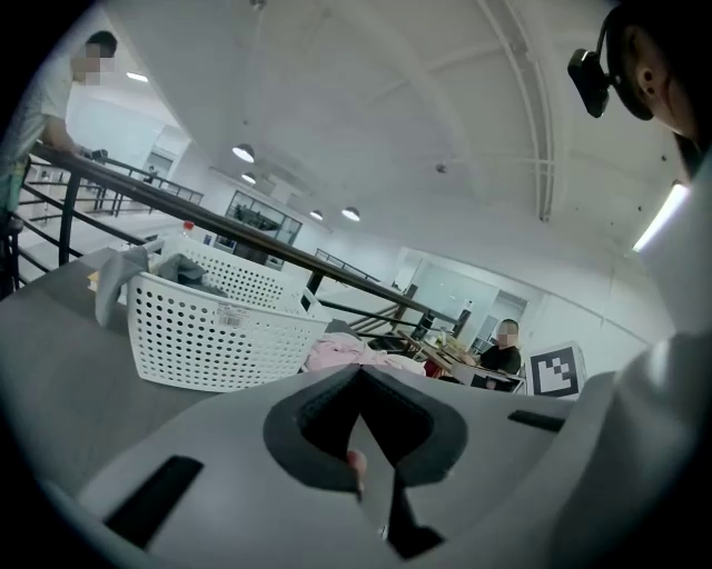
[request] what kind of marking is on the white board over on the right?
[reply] it has a black and white blocky square marker on it.
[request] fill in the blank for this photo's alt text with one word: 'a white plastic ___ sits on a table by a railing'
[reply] basket
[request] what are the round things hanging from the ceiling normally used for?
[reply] they're lamps, used to light up the room.
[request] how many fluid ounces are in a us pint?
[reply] there are 16 us fluid ounces in a us pint.
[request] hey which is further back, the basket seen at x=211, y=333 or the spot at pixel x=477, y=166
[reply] the spot at pixel x=477, y=166
